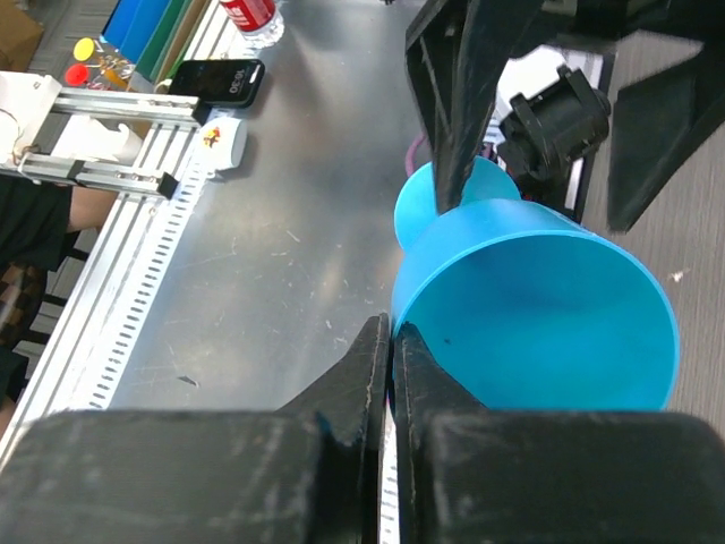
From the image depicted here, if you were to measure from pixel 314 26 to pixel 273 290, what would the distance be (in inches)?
15.46

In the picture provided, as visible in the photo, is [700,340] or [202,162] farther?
[202,162]

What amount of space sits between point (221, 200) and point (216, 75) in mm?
190

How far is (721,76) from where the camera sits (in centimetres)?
18.9

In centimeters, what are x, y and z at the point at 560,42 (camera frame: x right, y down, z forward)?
(9.0, -10.4, 21.4)

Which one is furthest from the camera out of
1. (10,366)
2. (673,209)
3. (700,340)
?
(10,366)

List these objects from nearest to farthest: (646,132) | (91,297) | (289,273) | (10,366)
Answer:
(646,132) → (289,273) → (91,297) → (10,366)

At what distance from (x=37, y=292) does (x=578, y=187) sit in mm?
921

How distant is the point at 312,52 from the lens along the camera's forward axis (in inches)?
27.10

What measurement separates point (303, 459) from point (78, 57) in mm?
1889

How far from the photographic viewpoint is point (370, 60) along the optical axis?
655 millimetres

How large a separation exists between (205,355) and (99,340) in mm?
155

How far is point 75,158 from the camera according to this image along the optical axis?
0.712m

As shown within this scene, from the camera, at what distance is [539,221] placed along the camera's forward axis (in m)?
0.122

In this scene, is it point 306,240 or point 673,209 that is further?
point 306,240

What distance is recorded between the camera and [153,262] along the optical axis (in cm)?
64.7

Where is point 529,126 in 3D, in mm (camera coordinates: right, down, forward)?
(142, -123, 404)

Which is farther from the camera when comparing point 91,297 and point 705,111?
point 91,297

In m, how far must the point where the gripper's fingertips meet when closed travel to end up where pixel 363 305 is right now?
0.394

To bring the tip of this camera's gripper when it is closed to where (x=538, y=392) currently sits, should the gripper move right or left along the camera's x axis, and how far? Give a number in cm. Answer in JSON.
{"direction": "right", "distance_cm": 5.1}

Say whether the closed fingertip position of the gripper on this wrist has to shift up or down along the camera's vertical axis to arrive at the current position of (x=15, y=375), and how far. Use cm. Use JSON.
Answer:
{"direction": "down", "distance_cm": 15.8}

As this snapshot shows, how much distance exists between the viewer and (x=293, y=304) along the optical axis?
0.568m

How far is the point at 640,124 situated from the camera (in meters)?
0.234

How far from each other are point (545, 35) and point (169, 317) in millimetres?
539

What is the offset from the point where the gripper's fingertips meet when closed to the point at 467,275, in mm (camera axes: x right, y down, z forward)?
(30, -16, 30)

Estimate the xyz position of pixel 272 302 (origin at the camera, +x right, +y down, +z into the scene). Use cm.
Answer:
(-10.3, 3.5, 57.7)

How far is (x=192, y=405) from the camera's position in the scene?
1.847ft
